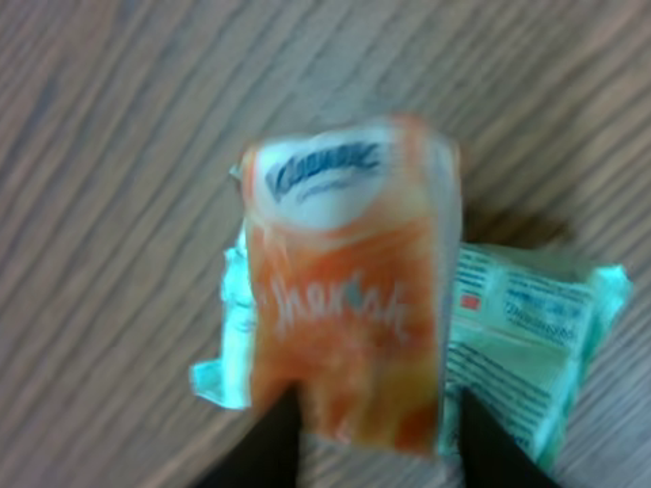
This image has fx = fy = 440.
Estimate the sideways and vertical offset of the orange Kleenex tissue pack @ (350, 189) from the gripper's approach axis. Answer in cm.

left by 0.8 cm, then up by 4.3 cm

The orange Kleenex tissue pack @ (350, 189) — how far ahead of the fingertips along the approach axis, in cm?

1.6 cm

